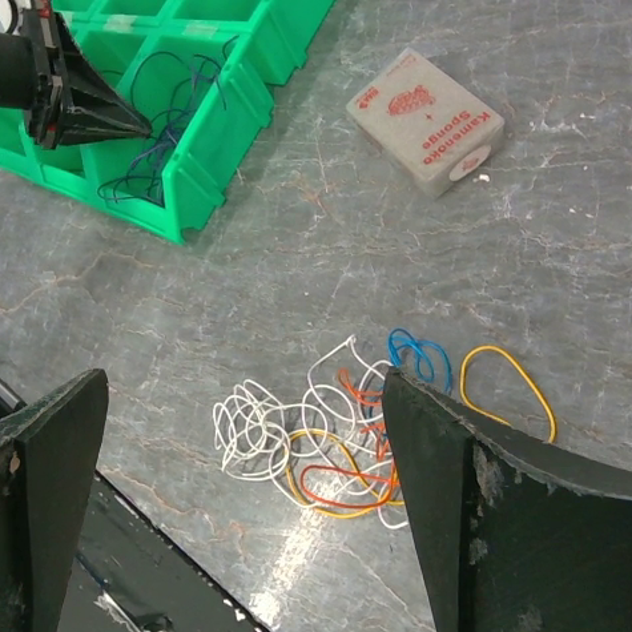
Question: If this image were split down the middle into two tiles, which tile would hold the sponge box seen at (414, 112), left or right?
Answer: right

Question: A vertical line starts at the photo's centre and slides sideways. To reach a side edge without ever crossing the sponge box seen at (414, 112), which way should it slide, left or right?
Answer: left

